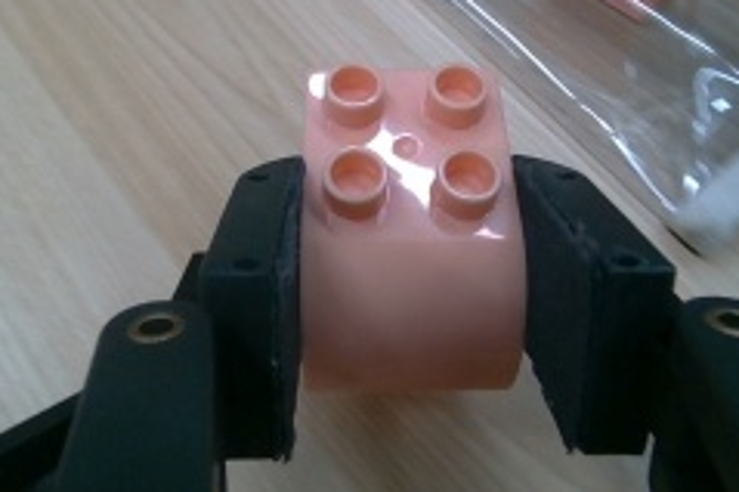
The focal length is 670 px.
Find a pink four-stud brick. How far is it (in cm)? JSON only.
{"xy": [409, 218], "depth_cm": 9.1}
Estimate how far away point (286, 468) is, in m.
0.117
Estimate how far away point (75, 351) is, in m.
0.127
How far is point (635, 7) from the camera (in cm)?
17.2
